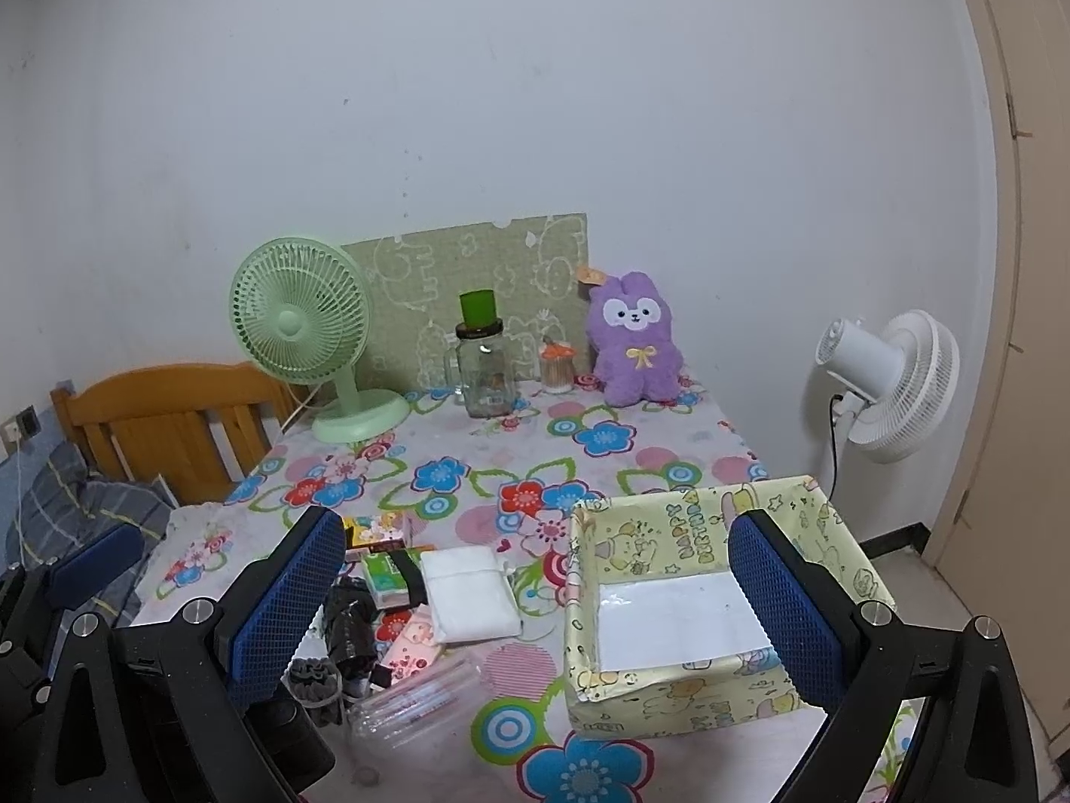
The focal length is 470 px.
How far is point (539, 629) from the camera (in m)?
0.34
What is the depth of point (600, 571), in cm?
35.1
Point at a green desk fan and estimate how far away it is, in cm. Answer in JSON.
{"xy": [298, 294], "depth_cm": 54.9}
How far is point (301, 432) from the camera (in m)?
0.73
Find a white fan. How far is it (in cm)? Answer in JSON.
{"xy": [901, 375], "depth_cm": 61.7}
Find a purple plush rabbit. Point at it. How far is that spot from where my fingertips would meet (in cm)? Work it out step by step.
Where the fingertips would meet: at (539, 508), depth ≈ 12.9 cm
Purple plush rabbit: at (629, 324), depth ≈ 69.4 cm
Forward = object depth - fingertip depth = 69.4 - 12.9 = 56.5 cm
Right of the fingertips ≈ 14.2 cm
Down from the fingertips ≈ -12.2 cm
Straight-line distance = √(forward² + right² + down²) = √(56.5² + 14.2² + (-12.2)²) = 59.5 cm
